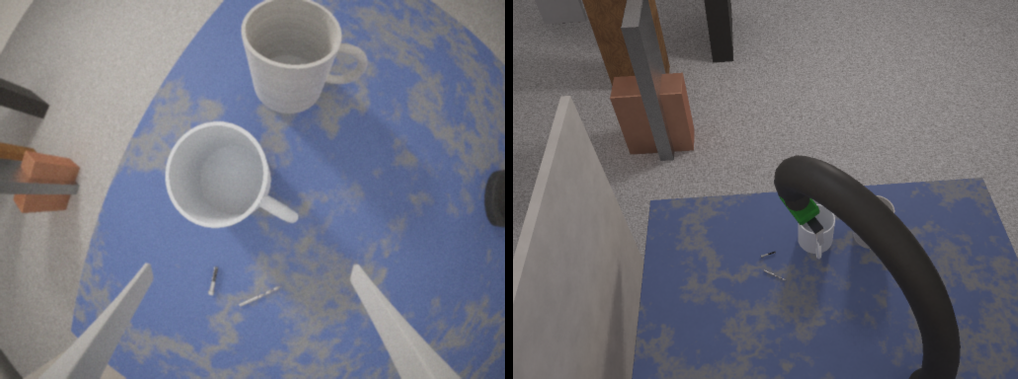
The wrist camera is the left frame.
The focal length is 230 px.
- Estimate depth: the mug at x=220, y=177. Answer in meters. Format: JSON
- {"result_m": 0.27}
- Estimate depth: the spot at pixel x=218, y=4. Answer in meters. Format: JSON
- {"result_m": 1.16}
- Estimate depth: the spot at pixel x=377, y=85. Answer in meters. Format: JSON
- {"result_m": 0.25}
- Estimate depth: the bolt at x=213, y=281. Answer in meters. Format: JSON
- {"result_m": 0.26}
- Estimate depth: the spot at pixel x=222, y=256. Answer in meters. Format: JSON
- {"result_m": 0.27}
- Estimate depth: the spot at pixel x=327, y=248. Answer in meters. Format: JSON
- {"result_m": 0.25}
